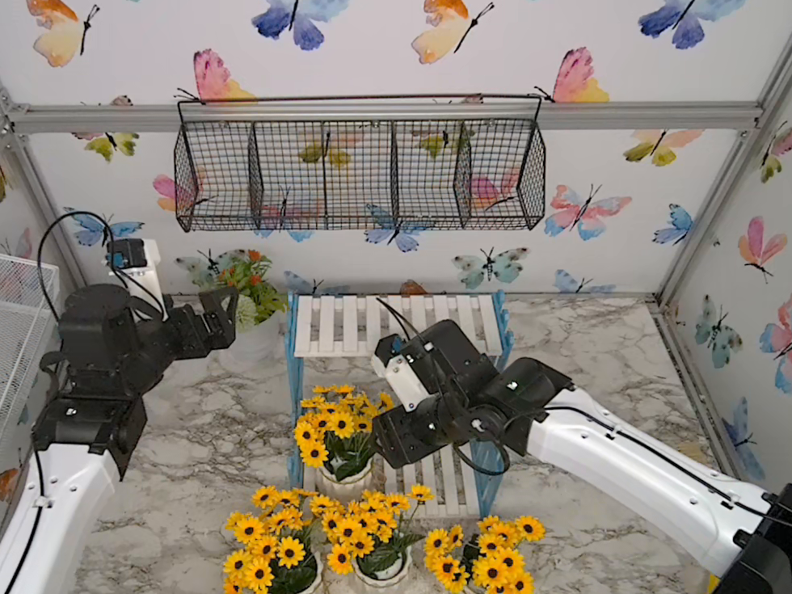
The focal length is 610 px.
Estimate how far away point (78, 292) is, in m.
0.57
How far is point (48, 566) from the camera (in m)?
0.45
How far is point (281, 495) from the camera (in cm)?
79.9
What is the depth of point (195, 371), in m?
1.13
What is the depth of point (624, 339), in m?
1.18
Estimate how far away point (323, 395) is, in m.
0.89
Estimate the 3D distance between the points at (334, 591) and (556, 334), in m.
0.65
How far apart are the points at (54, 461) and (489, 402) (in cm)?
38.5
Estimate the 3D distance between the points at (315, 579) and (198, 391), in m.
0.43
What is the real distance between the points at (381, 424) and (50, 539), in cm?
37.2
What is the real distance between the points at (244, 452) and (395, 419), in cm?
39.1
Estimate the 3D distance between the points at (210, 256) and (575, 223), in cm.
70.1
